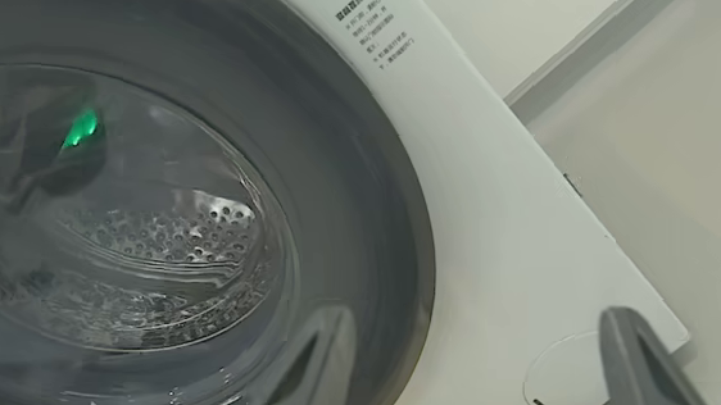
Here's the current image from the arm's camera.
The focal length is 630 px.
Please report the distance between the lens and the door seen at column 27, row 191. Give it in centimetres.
About 50.5 centimeters.

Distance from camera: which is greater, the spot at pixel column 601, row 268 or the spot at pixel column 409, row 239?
The spot at pixel column 601, row 268.

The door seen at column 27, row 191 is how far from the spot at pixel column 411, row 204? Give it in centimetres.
About 28.4 centimeters.

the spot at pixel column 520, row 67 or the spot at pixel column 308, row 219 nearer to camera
The spot at pixel column 308, row 219.

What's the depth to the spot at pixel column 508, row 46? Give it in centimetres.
About 111.3 centimeters.

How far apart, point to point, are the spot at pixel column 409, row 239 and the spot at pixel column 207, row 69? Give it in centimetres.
About 16.2 centimeters.

